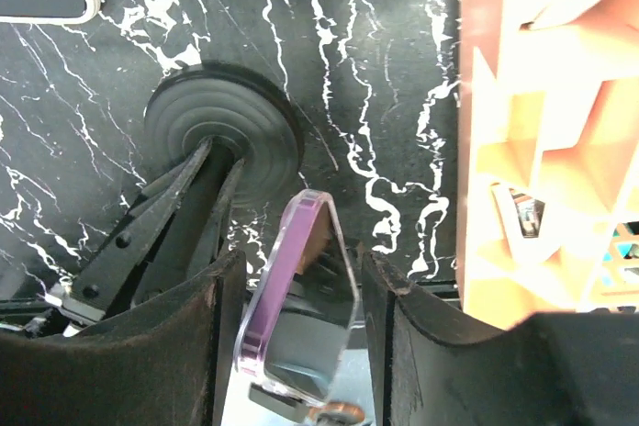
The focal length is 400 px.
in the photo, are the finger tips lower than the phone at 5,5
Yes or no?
Yes
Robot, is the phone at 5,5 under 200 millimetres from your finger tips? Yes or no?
No
